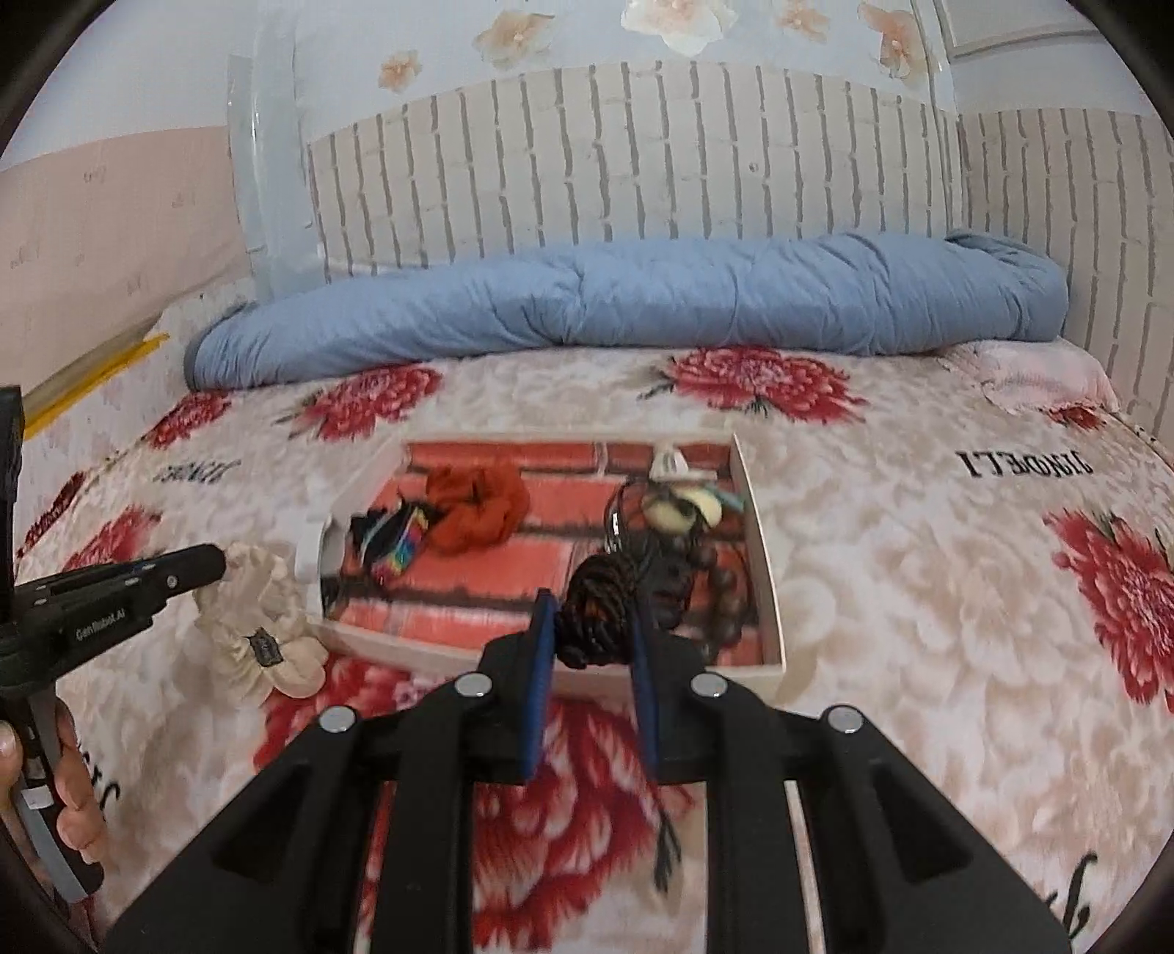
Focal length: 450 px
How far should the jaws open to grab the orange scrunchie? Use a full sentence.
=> The orange scrunchie is approximately 0.066 metres in width.
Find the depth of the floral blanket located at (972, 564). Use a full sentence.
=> The estimated depth of the floral blanket from the camera is 0.247 metres.
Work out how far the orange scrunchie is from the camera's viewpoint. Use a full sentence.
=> From the viewpoint of this photo, the orange scrunchie is 0.323 metres away.
